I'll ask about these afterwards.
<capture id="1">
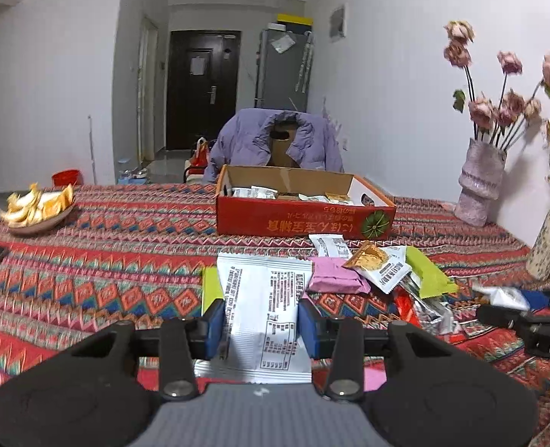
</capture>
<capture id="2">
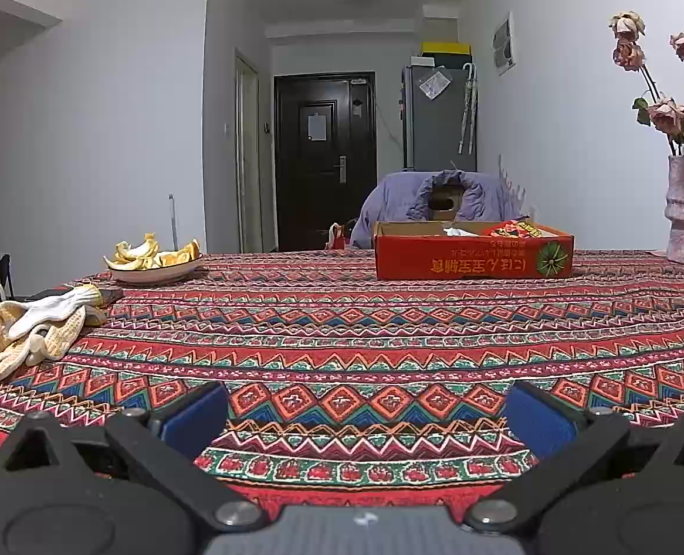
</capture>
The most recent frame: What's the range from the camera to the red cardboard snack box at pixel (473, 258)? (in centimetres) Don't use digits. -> Sixty-six centimetres
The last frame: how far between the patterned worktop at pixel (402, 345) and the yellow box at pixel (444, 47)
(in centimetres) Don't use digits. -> Three hundred forty-three centimetres
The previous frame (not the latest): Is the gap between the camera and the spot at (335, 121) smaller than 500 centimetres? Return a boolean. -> True
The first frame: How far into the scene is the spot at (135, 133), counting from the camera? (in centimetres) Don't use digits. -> Three hundred four centimetres
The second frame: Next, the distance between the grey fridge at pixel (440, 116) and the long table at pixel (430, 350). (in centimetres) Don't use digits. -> Three hundred eleven centimetres
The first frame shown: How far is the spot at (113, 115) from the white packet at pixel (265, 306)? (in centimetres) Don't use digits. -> Two hundred eighty-nine centimetres
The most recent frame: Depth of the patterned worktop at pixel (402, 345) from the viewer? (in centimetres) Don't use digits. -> Forty-two centimetres
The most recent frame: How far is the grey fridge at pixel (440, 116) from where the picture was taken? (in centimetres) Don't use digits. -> Three hundred fifteen centimetres
